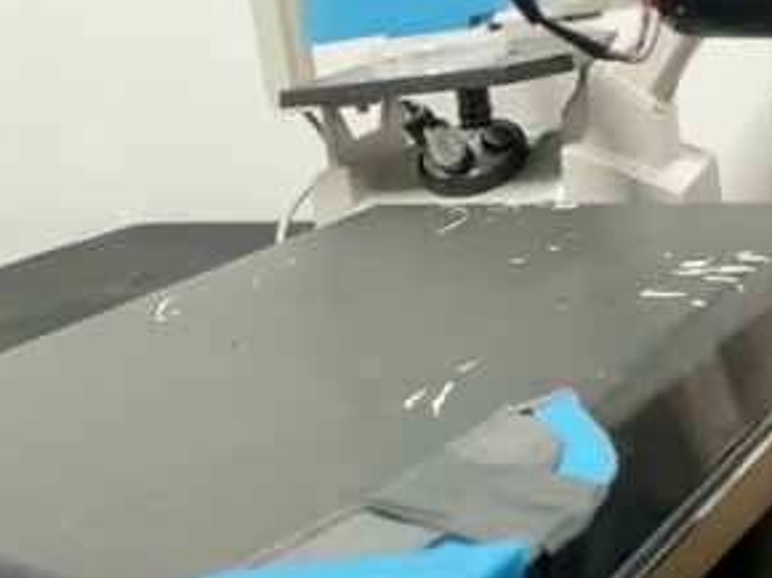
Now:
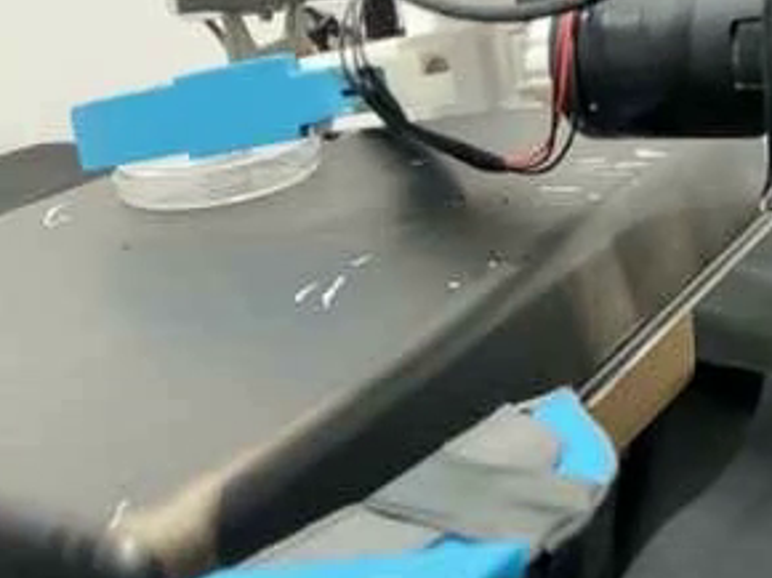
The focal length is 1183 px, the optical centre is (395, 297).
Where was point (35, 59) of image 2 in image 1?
[137, 146]
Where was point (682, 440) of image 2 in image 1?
out of view
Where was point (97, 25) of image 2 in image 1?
[197, 114]
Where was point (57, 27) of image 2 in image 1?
[159, 116]
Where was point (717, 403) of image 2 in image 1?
out of view
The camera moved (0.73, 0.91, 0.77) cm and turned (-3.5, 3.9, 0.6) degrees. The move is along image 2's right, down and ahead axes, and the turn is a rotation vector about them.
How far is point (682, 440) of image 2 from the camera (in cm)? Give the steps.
Match in image 1: out of view, so can't triangulate
Estimated depth ≈ 45.7 cm
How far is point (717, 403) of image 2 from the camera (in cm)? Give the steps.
Match in image 1: out of view, so can't triangulate
Estimated depth ≈ 48.0 cm
